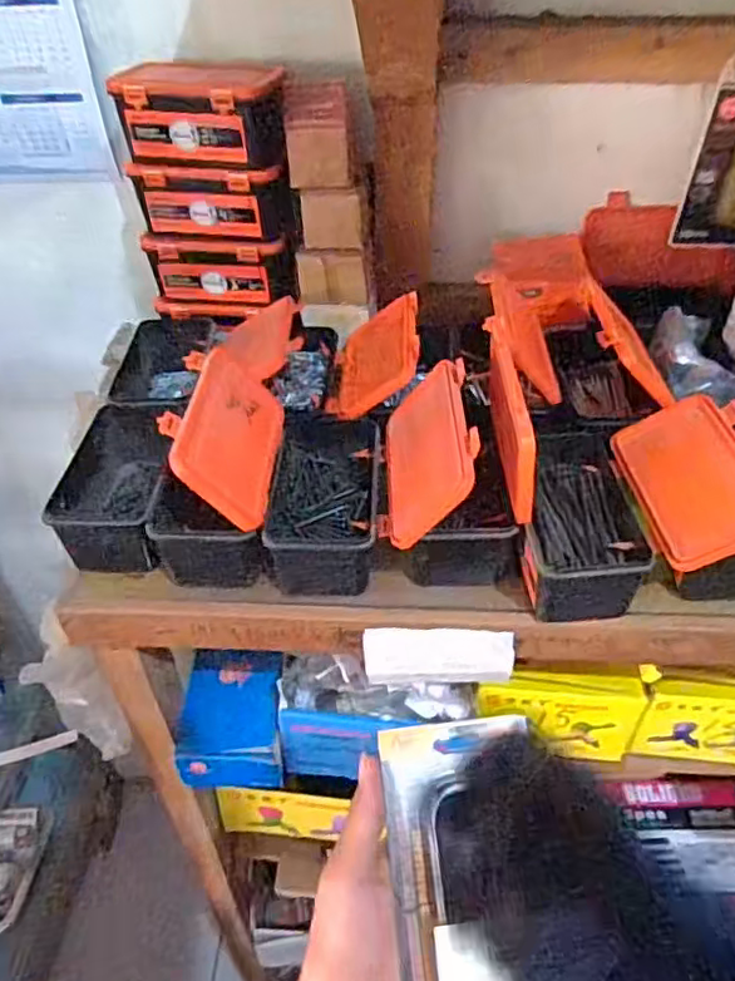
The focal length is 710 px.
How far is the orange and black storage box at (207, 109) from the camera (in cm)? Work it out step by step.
Edges: (107, 93), (282, 99)
Actual size ≈ 15.3 cm
Size in pixels = sqrt((282 - 107)^2 + (99 - 93)^2) = 175 px
Distance = focal length * actual size / size in pixels = 710 * 15.3 / 175 = 62.1 cm
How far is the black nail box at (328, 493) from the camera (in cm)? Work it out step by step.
Edges: (328, 416), (314, 597)
Actual size ≈ 14.1 cm
Size in pixels = sqrt((328 - 314)^2 + (597 - 416)^2) = 182 px
Distance = focal length * actual size / size in pixels = 710 * 14.1 / 182 = 55.0 cm
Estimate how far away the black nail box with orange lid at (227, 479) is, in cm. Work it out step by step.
Edges: (224, 353), (197, 586)
Actual size ≈ 17.3 cm
Size in pixels = sqrt((224 - 197)^2 + (586 - 353)^2) = 235 px
Distance = focal length * actual size / size in pixels = 710 * 17.3 / 235 = 52.3 cm
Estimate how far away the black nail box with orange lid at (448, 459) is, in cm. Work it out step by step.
Edges: (436, 364), (493, 585)
Actual size ≈ 16.6 cm
Size in pixels = sqrt((493 - 436)^2 + (585 - 364)^2) = 228 px
Distance = focal length * actual size / size in pixels = 710 * 16.6 / 228 = 51.7 cm
